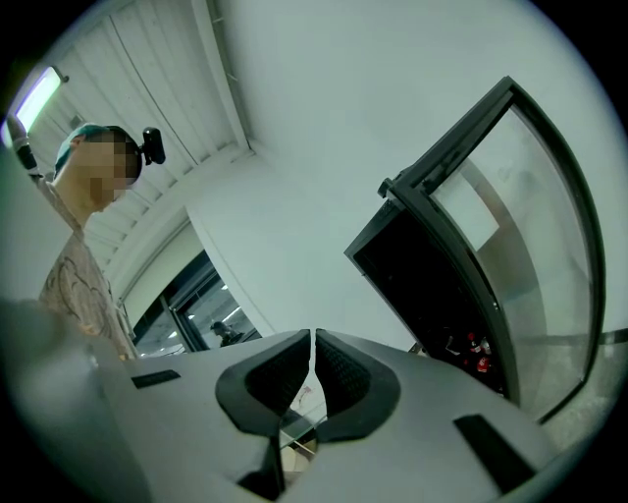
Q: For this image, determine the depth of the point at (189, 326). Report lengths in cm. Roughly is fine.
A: 126 cm.
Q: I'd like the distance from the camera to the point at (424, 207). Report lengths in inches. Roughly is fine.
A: 6 in.
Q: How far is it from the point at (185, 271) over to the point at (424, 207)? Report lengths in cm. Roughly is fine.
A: 191 cm.
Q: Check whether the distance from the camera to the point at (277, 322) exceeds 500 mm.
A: Yes.
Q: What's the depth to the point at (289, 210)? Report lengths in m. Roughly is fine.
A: 1.28 m.
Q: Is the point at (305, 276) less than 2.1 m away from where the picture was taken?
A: Yes.
